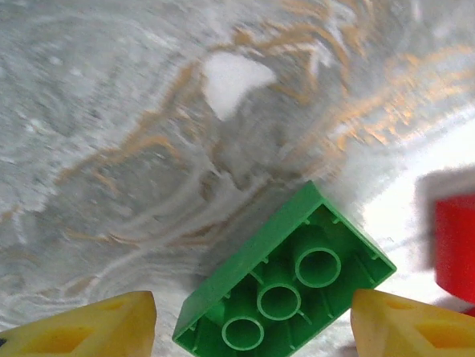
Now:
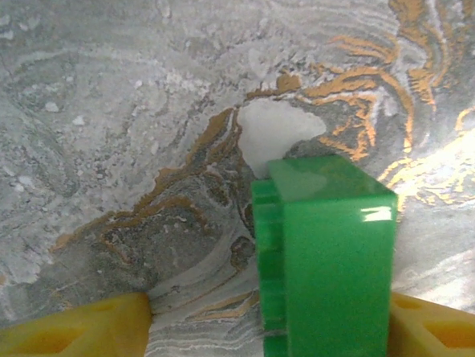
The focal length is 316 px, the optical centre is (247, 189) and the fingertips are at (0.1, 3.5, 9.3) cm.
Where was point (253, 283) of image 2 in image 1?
[220, 213]
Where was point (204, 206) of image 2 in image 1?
[177, 144]
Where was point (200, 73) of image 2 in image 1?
[171, 32]
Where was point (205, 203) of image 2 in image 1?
[178, 142]
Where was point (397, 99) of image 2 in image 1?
[333, 52]
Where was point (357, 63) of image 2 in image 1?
[297, 22]
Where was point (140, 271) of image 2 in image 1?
[126, 201]
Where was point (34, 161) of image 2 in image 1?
[41, 106]
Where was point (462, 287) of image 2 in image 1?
[403, 221]
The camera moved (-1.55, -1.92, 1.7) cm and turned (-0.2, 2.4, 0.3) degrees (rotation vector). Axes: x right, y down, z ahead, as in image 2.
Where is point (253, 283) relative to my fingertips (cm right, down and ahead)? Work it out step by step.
In image 1: (220, 213)
Lens distortion: small
With the camera's turn undone = (220, 213) rotated by (0.2, -2.4, -0.3) degrees = (207, 212)
Parallax in y = 212 − 283 = -71 px
Pixels from centre = 212 − 189 = 23 px
Depth = (focal length × move down − pixels from centre × move ahead) ÷ parallax = (316 × (-1.92) − 23 × 1.7) ÷ (-71) = (-606.72 − 39.1) ÷ (-71) = -645.82 ÷ (-71) = 9.1 cm
Right of the camera = (x − centre x) × depth ÷ focal length = (253 − 247) × 9.1 ÷ 316 = 0.2 cm
Down from the camera = (y − centre y) × depth ÷ focal length = (283 − 189) × 9.1 ÷ 316 = 2.7 cm
Offset = (right, down, depth) − fingertips = (0.2, 2.7, 9.1) − (0.1, 3.5, 9.3) = (0.1, -0.8, -0.2) cm
If I closed now, would that point be between the fingertips? yes
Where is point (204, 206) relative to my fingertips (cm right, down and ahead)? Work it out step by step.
In image 1: (177, 144)
Lens distortion: small
With the camera's turn undone = (177, 144) rotated by (0.2, -2.4, -0.3) degrees = (163, 143)
Parallax in y = 143 − 206 = -63 px
Pixels from centre = 143 − 189 = -46 px
Depth = (focal length × move down − pixels from centre × move ahead) ÷ parallax = (316 × (-1.92) − (-46) × 1.7) ÷ (-63) = (-606.72 − (-78.2)) ÷ (-63) = -528.52 ÷ (-63) = 8.4 cm
Right of the camera = (x − centre x) × depth ÷ focal length = (204 − 247) × 8.4 ÷ 316 = -1.1 cm
Down from the camera = (y − centre y) × depth ÷ focal length = (206 − 189) × 8.4 ÷ 316 = 0.5 cm
Offset = (right, down, depth) − fingertips = (-1.1, 0.5, 8.4) − (0.1, 3.5, 9.3) = (-1.2, -3.0, -0.9) cm
If I closed now, would that point be between the fingertips? no
